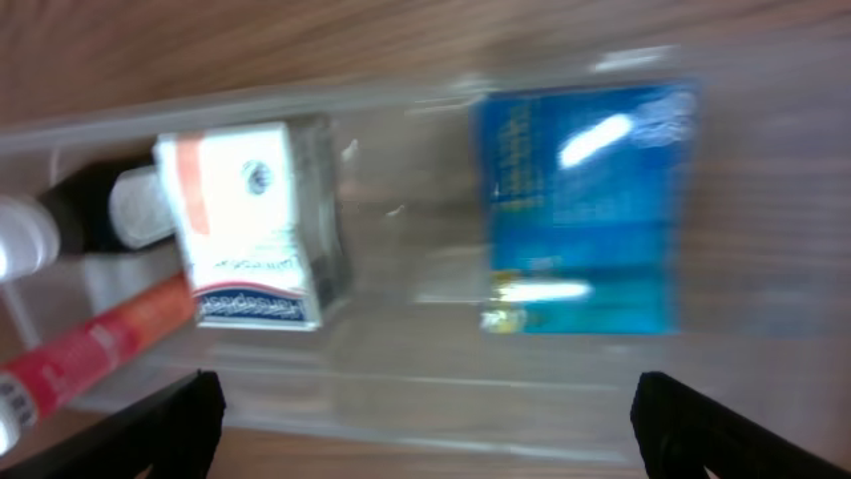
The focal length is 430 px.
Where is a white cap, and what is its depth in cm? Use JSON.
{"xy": [28, 225], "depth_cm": 17.3}
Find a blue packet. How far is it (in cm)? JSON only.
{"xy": [583, 148], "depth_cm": 17.7}
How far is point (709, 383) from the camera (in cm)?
23.4
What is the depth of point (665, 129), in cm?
17.0
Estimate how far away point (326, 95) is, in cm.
23.4
